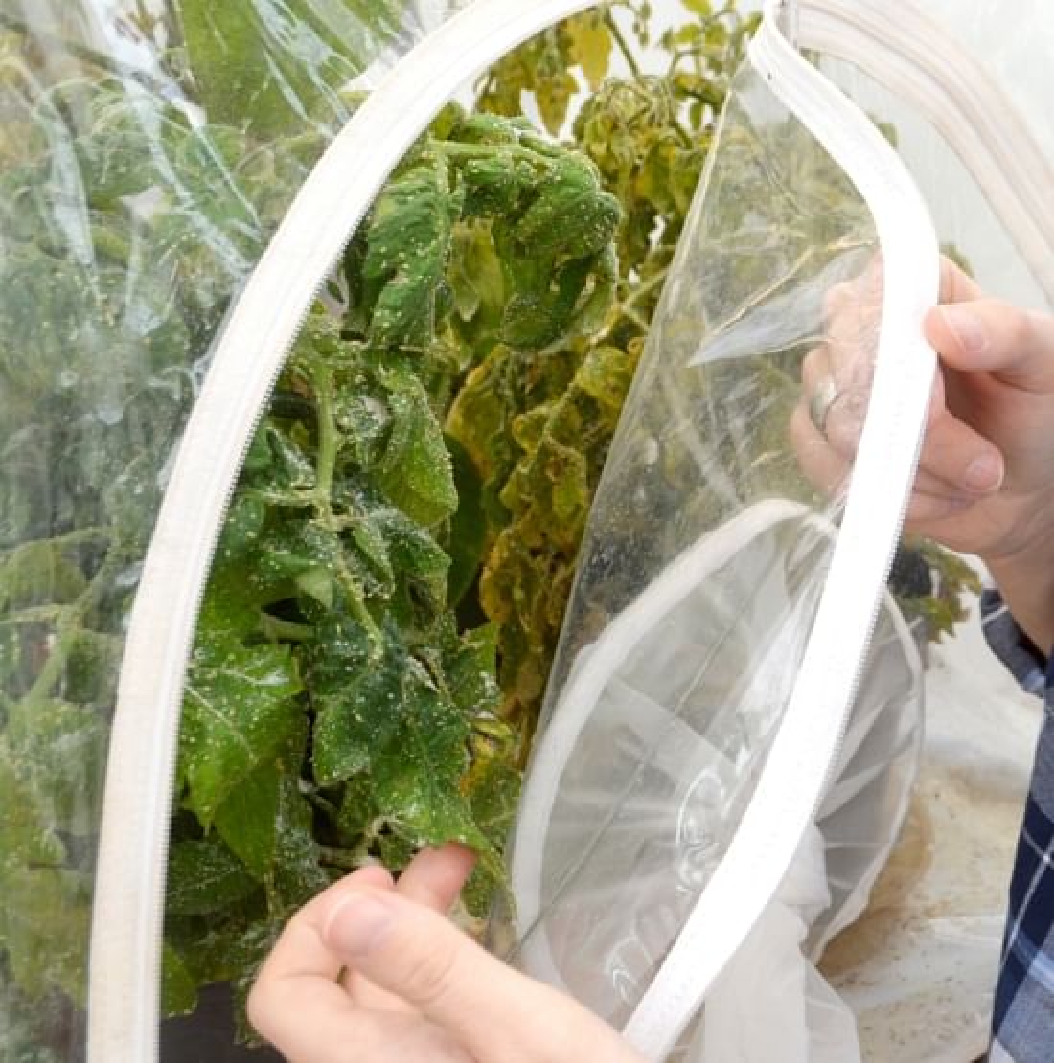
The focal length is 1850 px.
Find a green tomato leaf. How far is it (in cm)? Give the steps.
Pixel: (234, 717)
Edges: (200, 820), (259, 646)
Span in pixels = √((259 − 200)² + (820 − 646)²) = 184 px
True span ≈ 6.7 cm
Depth = focal length × true span ÷ span in pixels = 1850 × 6.7 ÷ 184 = 67.4 cm
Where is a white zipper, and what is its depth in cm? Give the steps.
Pixel: (847, 567)
Edges: (664, 1058), (893, 154)
Span in pixels = √((893 − 664)² + (1058 − 154)²) = 933 px
True span ≈ 34.6 cm
Depth = focal length × true span ÷ span in pixels = 1850 × 34.6 ÷ 933 = 68.6 cm
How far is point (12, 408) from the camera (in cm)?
65.4
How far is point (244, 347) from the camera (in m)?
0.65
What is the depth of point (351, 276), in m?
0.73
